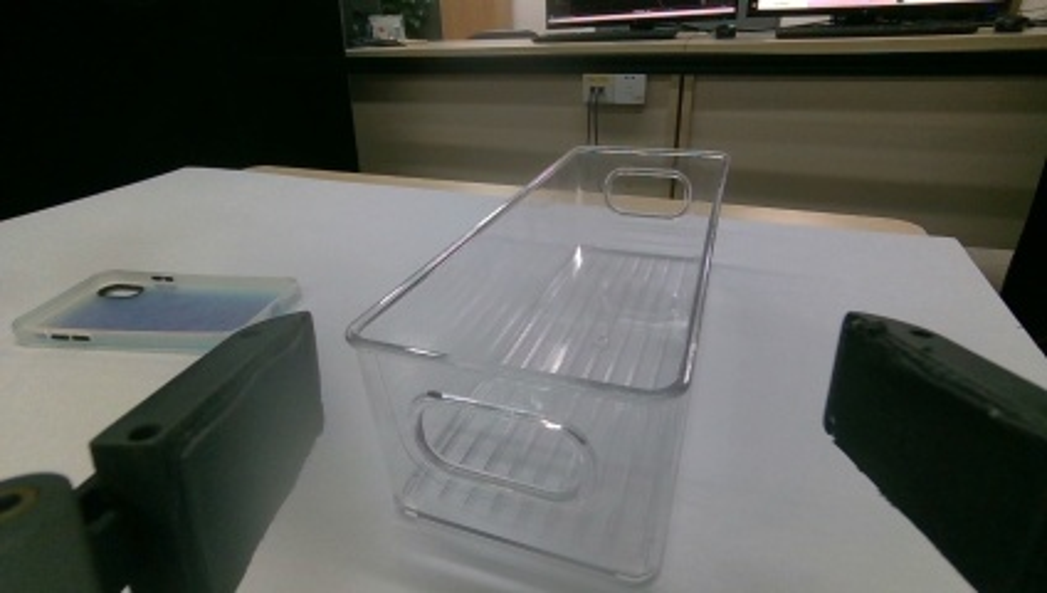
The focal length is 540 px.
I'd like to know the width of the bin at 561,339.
9.9 cm
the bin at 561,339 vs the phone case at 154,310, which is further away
The phone case
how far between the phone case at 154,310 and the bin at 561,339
25.9 cm
